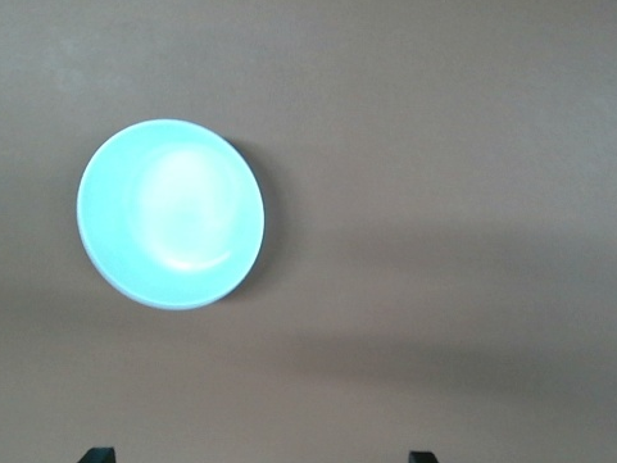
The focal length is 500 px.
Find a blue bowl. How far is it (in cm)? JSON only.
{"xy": [172, 213], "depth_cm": 35.1}
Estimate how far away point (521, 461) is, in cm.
39.0
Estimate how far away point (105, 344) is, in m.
0.381
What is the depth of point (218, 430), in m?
0.394
